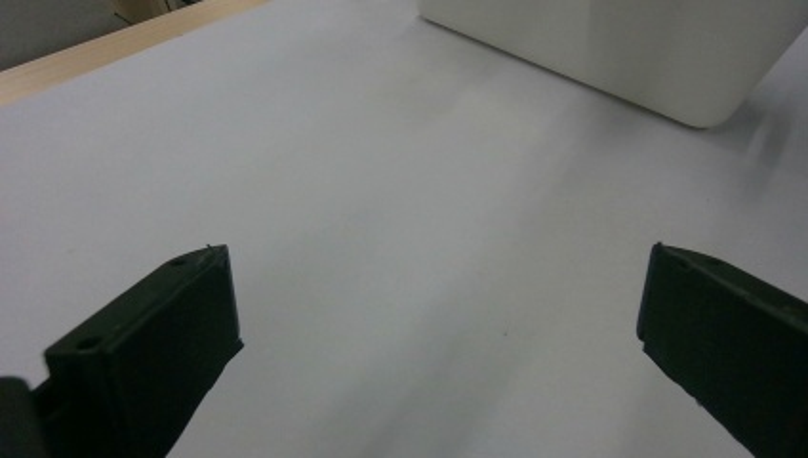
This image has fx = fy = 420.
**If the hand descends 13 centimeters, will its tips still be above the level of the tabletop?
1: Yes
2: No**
2

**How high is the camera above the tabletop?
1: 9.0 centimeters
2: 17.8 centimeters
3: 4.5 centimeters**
2

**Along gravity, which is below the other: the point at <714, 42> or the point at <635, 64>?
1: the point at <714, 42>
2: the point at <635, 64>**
2

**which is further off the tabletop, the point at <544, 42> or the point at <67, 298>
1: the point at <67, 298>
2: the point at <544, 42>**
2

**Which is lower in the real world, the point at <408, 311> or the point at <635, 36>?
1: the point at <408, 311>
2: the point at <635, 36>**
1

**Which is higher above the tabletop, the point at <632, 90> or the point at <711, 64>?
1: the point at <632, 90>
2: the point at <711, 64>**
2

